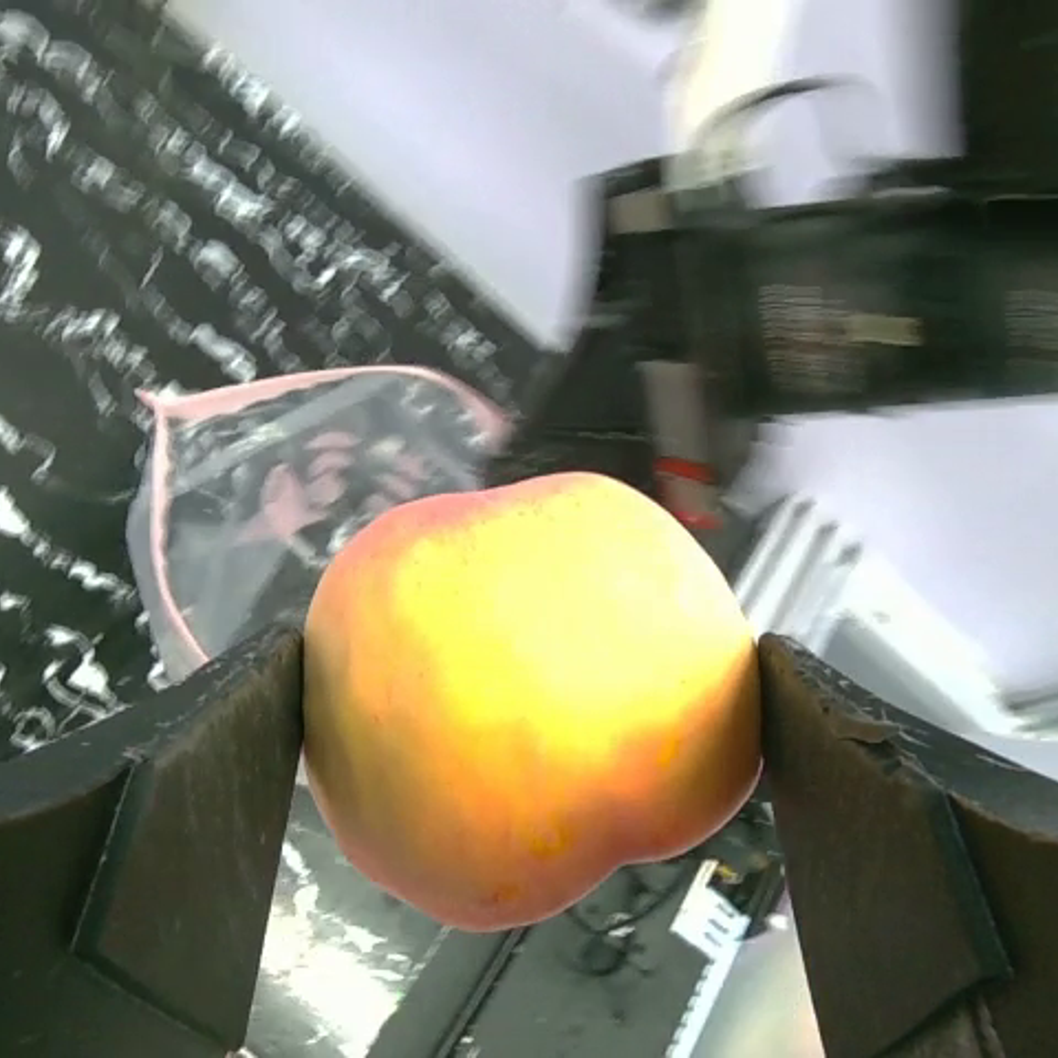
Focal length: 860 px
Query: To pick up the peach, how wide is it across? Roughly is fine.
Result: 72mm
